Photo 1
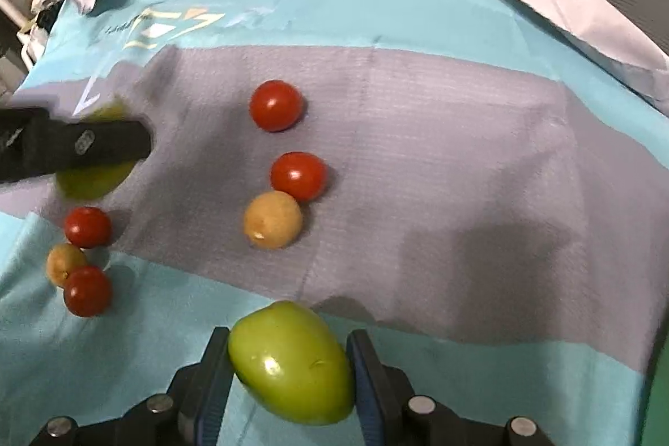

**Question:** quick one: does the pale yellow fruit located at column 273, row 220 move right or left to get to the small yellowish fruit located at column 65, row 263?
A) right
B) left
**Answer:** B

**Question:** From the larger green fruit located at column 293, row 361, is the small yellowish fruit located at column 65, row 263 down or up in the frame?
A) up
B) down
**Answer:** A

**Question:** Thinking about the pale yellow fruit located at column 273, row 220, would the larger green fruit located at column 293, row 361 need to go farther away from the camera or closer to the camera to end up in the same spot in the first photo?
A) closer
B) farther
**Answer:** B

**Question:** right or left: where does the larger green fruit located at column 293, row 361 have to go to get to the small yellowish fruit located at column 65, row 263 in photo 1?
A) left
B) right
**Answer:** A

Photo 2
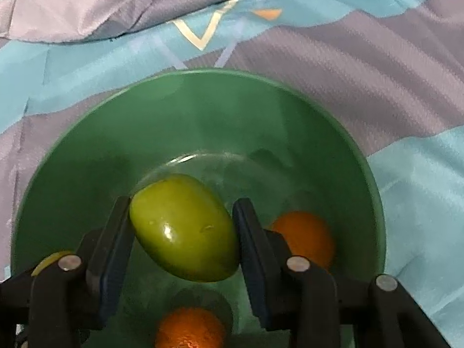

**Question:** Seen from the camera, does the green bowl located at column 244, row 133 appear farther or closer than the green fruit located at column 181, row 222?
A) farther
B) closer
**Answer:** A

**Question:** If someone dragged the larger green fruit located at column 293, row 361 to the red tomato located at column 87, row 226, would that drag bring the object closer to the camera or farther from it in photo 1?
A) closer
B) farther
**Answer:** B

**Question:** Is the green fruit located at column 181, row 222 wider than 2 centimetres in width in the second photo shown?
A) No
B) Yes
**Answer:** B

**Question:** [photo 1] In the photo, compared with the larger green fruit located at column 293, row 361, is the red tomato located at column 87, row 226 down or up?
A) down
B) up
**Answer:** B

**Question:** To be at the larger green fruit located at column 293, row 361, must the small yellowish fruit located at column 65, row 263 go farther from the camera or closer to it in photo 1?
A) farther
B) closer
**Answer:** B

